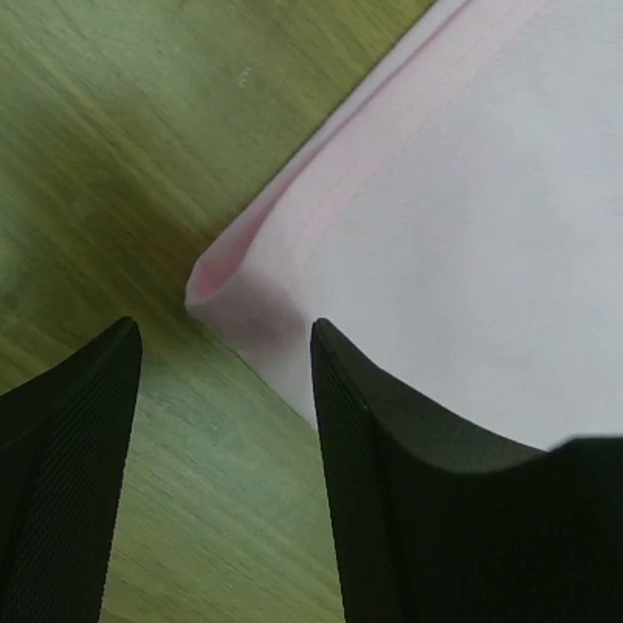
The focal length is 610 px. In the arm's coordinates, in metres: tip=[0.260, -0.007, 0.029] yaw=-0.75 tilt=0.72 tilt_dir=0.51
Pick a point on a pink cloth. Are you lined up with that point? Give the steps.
Pink cloth: at (510, 216)
Where the gripper would land, going straight down: (210, 319)
Error right in the image ≈ 0.092 m
Error up in the image ≈ 0.024 m
Image right, in the arm's axes = (cos(yaw), sin(yaw)) = (cos(-0.75), sin(-0.75)) = (0.732, -0.682)
Image up, in the arm's axes = (-sin(yaw), cos(yaw)) = (0.682, 0.732)
Move = error right × image right + error up × image up = 0.092 × (0.732, -0.682) + 0.024 × (0.682, 0.732) = (0.084, -0.045) m
New position = tip + move = (0.260, -0.007) + (0.084, -0.045) = (0.344, -0.052) m
Length of the move = √(0.084² + (-0.045)²) = 0.095 m
Lined up (within 0.02 m)? 0.095 ≥ 0.02, so no
